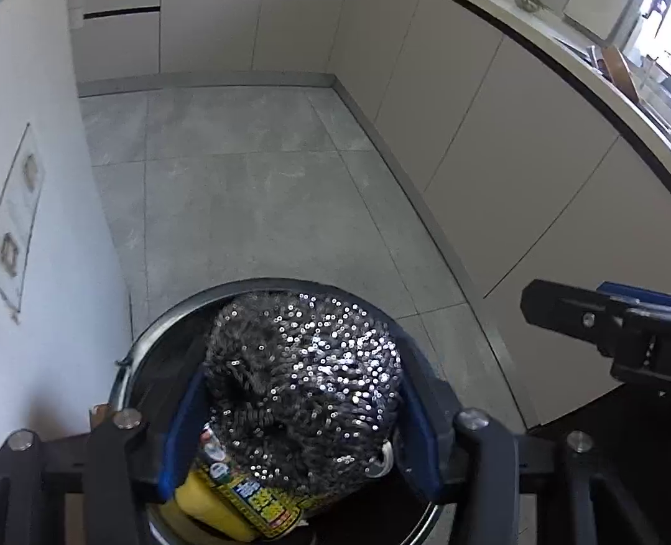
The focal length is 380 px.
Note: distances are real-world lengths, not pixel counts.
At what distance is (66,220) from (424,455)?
20.63 inches

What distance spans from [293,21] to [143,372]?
1.70 meters

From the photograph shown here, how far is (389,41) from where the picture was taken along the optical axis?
127.3 cm

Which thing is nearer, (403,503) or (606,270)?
(403,503)

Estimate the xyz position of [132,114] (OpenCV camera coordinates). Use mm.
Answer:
(-853, -668, 1348)

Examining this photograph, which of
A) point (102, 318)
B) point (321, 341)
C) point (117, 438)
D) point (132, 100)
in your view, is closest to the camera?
point (117, 438)

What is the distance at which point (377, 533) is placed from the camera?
0.24 m

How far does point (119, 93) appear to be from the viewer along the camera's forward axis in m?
1.41

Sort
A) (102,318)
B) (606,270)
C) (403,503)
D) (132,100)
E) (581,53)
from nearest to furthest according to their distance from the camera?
(403,503)
(102,318)
(606,270)
(581,53)
(132,100)

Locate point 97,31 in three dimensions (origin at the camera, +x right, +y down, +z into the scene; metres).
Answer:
(-0.970, -1.001, 1.121)

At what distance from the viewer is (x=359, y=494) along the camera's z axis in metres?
0.32

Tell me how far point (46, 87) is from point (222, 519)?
0.50 metres

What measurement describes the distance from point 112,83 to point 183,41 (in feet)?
1.27

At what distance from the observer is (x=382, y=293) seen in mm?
1170

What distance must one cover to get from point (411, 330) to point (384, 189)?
596 millimetres

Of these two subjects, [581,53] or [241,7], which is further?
[241,7]

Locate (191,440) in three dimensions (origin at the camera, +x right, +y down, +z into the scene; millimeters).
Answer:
(-34, 42, 82)

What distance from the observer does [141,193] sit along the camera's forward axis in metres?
1.13

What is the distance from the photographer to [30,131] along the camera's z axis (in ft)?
0.90

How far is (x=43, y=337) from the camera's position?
0.30m

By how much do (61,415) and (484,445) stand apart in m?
0.41

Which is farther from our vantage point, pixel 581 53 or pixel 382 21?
pixel 382 21

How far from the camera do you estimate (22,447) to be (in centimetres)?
5.5
